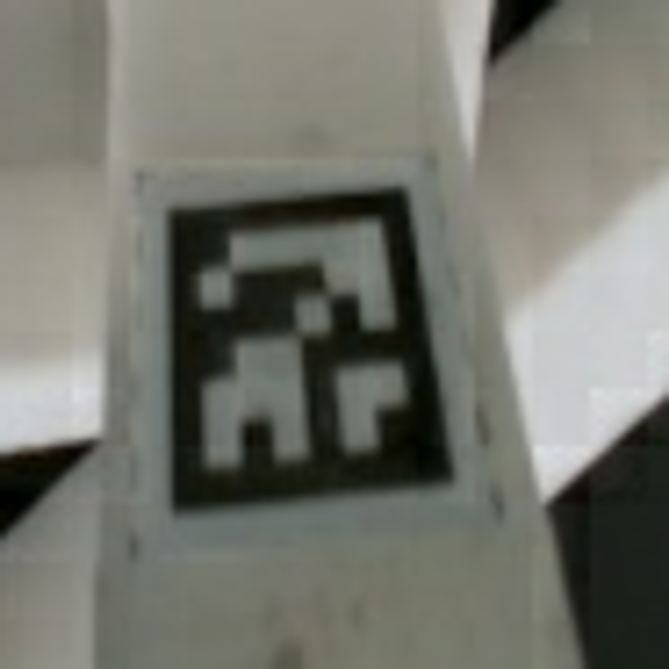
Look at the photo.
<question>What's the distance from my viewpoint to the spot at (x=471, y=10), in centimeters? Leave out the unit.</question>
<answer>14.5</answer>
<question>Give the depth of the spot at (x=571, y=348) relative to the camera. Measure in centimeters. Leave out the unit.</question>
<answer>15.3</answer>
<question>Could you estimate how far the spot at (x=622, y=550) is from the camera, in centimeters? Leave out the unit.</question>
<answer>21.3</answer>
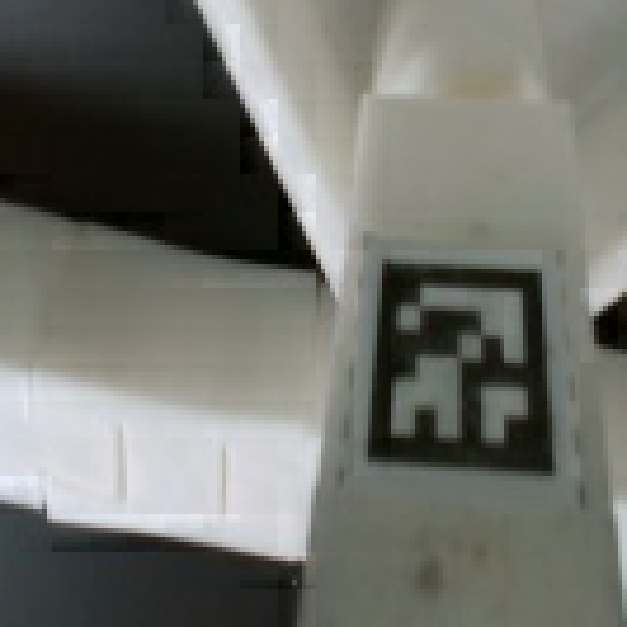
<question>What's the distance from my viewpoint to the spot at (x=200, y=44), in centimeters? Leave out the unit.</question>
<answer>15.3</answer>
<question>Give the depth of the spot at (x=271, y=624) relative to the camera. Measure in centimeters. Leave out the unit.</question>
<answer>20.9</answer>
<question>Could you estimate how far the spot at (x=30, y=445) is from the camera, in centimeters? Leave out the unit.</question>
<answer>15.2</answer>
